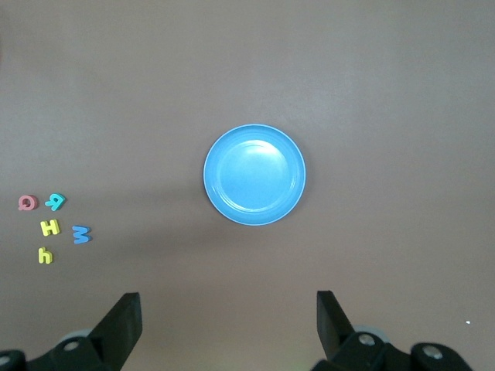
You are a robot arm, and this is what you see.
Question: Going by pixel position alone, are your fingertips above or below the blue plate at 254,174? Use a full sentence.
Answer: In the shot, the fingertips are below the blue plate at 254,174.

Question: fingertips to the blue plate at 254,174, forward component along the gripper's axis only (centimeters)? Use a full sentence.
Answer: In the pointing direction, the distance still to close between the jaws and the blue plate at 254,174 is 44.1 cm.

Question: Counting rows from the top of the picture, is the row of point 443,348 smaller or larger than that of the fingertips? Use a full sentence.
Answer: The row number is larger for point 443,348.

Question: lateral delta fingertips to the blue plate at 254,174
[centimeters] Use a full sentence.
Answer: In the left-right direction, the blue plate at 254,174 is displaced from the claw by 2.6 cm right.

